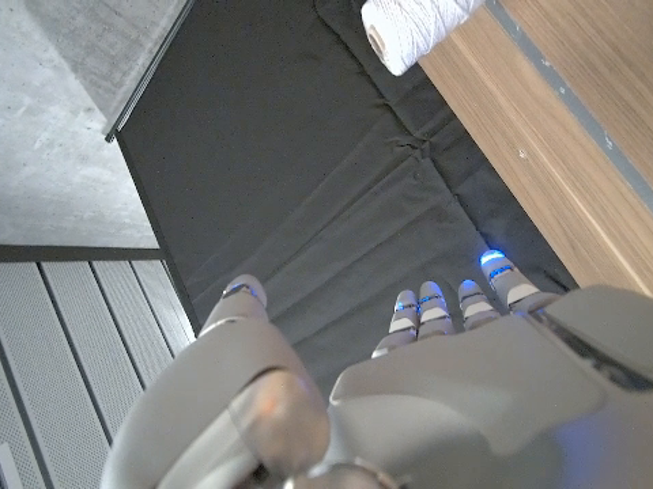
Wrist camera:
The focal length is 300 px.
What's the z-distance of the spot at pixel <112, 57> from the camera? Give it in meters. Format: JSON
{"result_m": 0.997}

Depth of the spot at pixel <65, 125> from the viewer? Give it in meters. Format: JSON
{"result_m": 1.092}

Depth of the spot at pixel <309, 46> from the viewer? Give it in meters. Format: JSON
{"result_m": 0.743}

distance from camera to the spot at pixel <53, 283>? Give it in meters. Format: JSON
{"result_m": 1.414}

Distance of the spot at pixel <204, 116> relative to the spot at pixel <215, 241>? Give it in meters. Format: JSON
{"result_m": 0.337}

